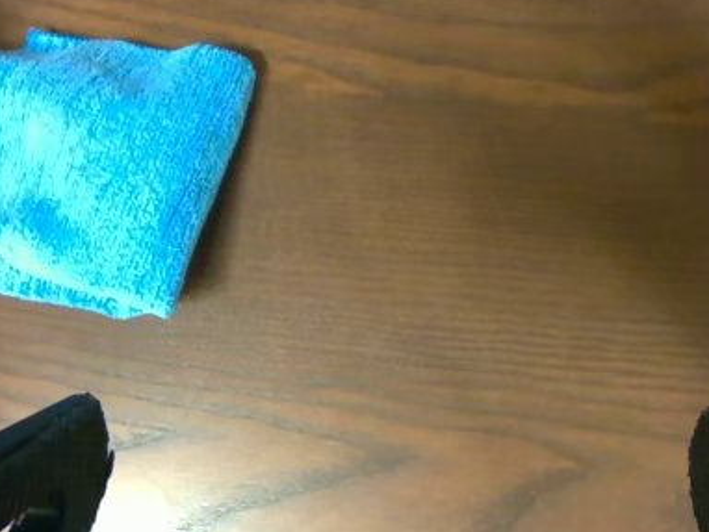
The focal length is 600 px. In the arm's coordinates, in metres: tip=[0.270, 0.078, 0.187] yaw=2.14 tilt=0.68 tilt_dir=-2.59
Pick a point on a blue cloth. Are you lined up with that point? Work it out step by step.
Blue cloth: at (58, 139)
Going straight down, the gripper lands at: (387, 407)
Error right in the image: about -0.148 m
Error up in the image: about 0.114 m
Image right, in the arm's axes = (cos(yaw), sin(yaw)) = (cos(2.14), sin(2.14)) = (-0.539, 0.842)
Image up, in the arm's axes = (-sin(yaw), cos(yaw)) = (-0.842, -0.539)
Move = error right * image right + error up * image up = -0.148 * (-0.539, 0.842) + 0.114 * (-0.842, -0.539) = (-0.016, -0.186) m
New position = tip + move = (0.270, 0.078) + (-0.016, -0.186) = (0.254, -0.108) m
Length of the move = sqrt((-0.016)^2 + (-0.186)^2) = 0.187 m
Lined up (within 0.02 m)? 0.187 >= 0.02, so no
